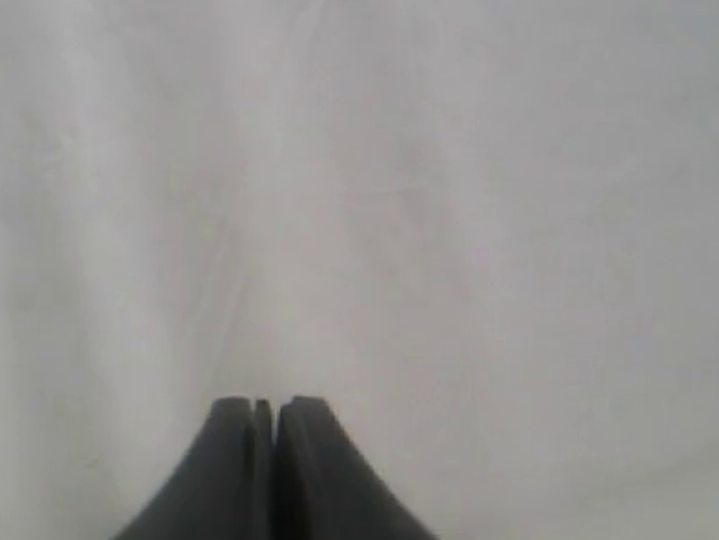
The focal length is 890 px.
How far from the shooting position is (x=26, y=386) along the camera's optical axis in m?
0.669

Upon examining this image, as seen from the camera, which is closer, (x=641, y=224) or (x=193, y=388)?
(x=193, y=388)

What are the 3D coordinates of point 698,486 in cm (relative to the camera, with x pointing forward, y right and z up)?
(95.1, 34.1, -22.0)

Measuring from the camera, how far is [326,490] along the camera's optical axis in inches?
3.54

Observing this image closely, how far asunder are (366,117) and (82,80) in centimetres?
24.8

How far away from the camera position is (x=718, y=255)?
969 mm

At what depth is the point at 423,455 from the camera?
2.687ft

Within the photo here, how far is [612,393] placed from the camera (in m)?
0.911

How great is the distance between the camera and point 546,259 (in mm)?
877

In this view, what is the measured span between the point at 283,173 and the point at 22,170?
0.703 ft

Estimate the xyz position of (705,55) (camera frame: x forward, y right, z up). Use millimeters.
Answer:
(954, 350, 219)

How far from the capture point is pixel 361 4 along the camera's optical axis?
31.48 inches

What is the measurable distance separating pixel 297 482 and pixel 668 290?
35.58 inches

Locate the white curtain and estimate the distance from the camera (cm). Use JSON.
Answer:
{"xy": [252, 124], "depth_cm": 75.2}

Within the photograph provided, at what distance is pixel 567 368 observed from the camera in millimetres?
889

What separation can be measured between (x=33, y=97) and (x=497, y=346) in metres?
0.468

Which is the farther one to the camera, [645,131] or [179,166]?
[645,131]
